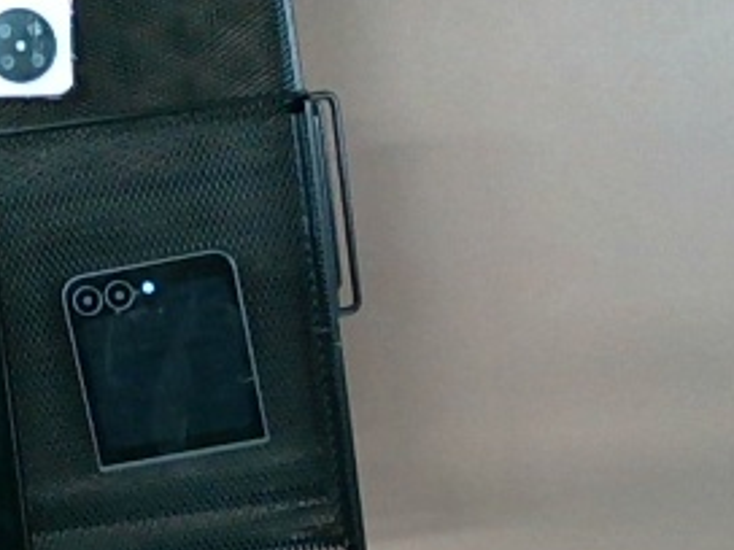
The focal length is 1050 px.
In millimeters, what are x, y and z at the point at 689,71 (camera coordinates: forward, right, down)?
(577, 166, -106)

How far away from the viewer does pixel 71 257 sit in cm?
41.7

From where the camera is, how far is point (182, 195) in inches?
16.63

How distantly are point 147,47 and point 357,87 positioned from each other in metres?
0.111

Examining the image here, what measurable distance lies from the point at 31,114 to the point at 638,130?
1.050 feet

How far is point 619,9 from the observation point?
1.862 ft

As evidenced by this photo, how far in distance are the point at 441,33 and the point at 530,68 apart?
5.0 centimetres

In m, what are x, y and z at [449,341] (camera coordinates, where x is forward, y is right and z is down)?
(0.579, 0.043, 0.036)

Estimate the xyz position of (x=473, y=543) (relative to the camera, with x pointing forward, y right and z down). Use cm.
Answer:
(59.6, 5.9, 15.2)

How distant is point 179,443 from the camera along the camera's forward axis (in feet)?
1.383

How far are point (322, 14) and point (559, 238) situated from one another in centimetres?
17.3

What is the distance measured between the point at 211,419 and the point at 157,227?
81 millimetres

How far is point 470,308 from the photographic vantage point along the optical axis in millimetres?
578

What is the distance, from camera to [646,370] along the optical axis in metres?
0.595

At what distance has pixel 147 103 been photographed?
0.541m

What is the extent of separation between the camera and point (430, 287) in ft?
1.880

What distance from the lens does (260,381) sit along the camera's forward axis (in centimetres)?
44.9

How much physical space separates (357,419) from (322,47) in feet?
0.658
